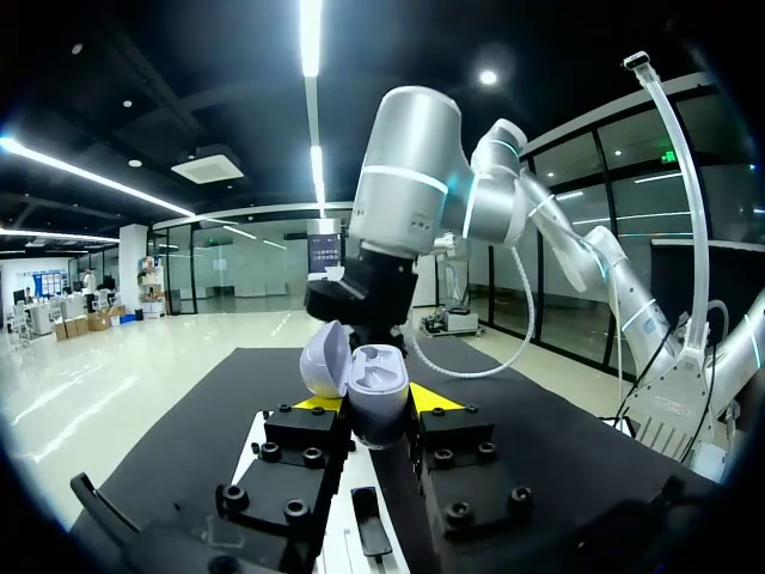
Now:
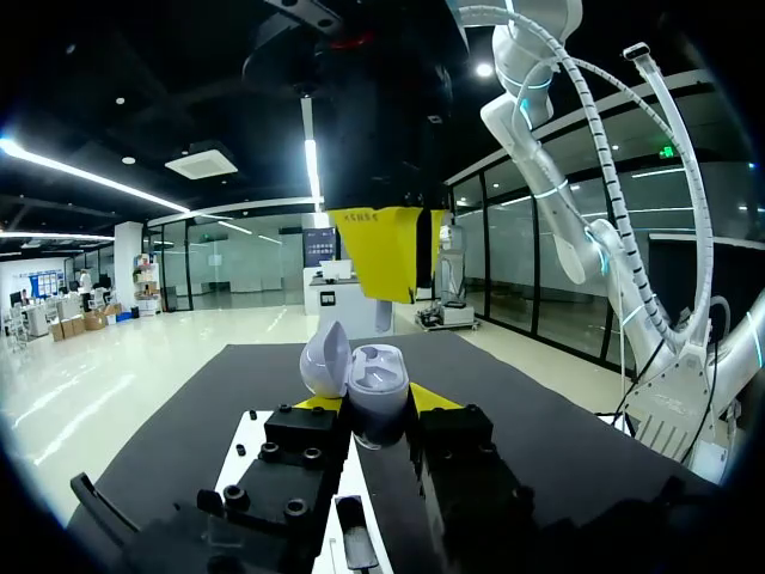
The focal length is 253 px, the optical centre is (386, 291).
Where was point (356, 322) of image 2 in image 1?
hidden
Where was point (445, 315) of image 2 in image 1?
[449, 321]
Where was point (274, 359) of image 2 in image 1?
[282, 362]
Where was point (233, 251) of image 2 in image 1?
[238, 256]
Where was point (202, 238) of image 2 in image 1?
[207, 242]
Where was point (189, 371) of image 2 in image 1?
[193, 374]
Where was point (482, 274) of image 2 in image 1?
[486, 281]
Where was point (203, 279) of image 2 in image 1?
[208, 283]
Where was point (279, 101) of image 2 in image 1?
[285, 108]
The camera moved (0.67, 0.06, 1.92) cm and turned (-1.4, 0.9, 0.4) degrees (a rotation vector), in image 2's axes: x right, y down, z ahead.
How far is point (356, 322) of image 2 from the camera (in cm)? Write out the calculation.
In image 1: hidden, so can't triangulate
Depth ≈ 264.7 cm
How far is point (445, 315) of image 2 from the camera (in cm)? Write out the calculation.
In image 1: (449, 321)
Lens distortion: small
Corrected for the turn = (449, 321) rotated by (1.4, -0.9, -0.4) degrees = (445, 314)
Disparity in y = 314 − 315 = -1 px, too small to triangulate
Depth ≈ 301.8 cm
